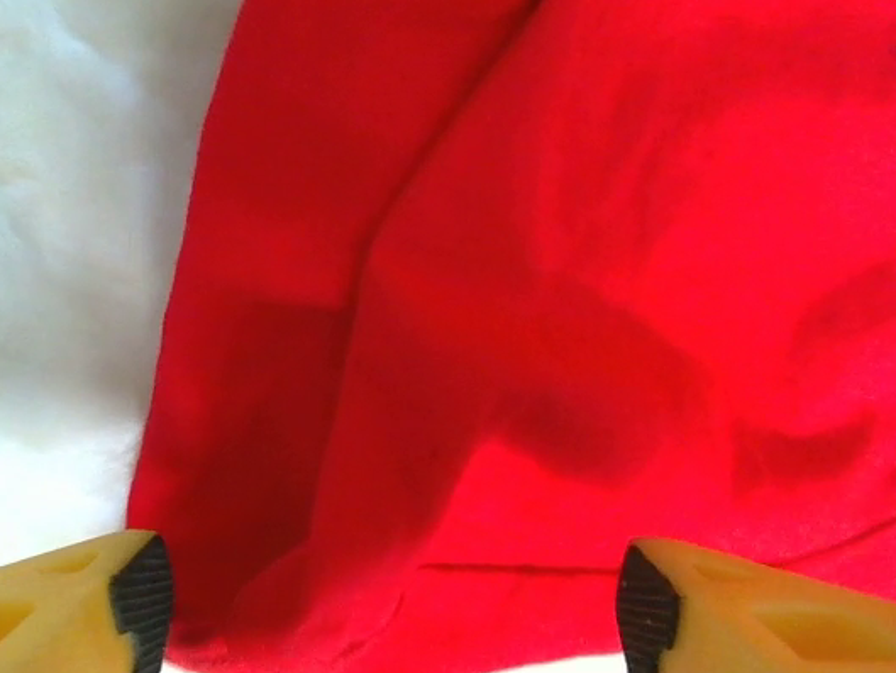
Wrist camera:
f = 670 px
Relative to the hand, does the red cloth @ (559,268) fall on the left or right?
I'd say right.

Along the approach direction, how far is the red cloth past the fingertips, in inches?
About 1.3 inches along the axis.

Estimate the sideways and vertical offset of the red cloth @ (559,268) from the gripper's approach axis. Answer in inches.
The gripper should go 1.1 inches right and 1.3 inches up.

